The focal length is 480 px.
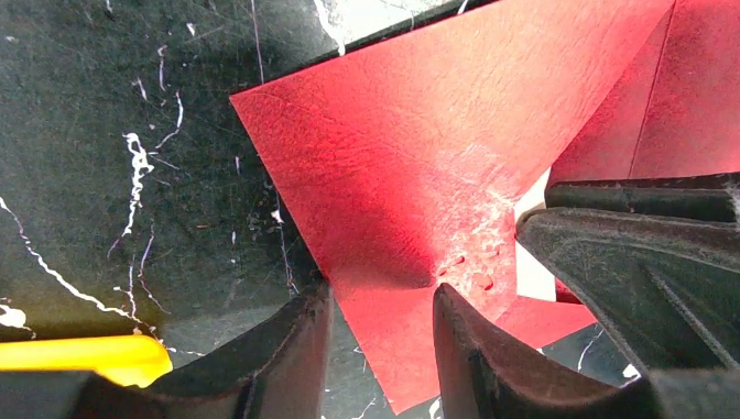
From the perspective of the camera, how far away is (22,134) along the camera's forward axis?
9.3cm

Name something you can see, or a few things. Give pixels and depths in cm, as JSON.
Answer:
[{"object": "yellow marker", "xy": [84, 354], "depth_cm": 12.3}]

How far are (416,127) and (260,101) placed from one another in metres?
0.038

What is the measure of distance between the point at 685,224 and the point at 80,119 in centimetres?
13.5

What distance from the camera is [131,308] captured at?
12.9cm

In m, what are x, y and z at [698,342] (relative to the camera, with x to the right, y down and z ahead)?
(0.080, 0.033, 0.111)

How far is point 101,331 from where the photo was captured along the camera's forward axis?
13.1cm

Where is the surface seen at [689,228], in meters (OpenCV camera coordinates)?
(0.076, 0.004, 0.109)

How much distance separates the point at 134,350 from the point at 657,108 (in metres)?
0.167

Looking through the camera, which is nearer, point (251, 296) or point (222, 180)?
point (222, 180)

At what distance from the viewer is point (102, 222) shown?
11.1 centimetres

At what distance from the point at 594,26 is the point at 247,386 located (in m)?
0.112

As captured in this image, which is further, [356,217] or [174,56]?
[356,217]

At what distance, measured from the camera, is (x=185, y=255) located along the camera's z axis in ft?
0.407

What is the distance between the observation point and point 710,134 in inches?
6.15

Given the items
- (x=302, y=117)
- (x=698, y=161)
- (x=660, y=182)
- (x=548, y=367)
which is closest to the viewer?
(x=548, y=367)

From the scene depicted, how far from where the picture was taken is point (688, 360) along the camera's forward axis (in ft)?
0.377

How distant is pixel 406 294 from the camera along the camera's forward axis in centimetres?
15.7
